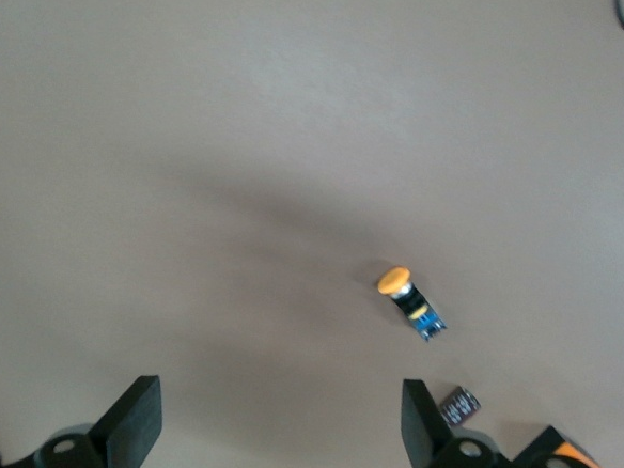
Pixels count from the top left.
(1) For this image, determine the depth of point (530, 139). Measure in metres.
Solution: about 0.431 m
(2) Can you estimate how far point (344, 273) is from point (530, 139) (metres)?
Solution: about 0.242 m
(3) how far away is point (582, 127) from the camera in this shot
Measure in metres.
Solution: about 0.429 m
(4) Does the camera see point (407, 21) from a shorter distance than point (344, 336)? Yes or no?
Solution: yes
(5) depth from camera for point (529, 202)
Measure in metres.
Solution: about 0.446 m
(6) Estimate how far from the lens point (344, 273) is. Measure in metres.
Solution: about 0.463 m
